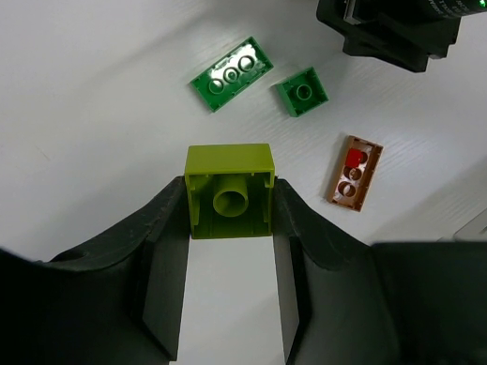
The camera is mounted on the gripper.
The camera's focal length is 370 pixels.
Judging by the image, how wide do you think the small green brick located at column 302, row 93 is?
around 3.5 centimetres

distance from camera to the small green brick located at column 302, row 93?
around 31.3 centimetres

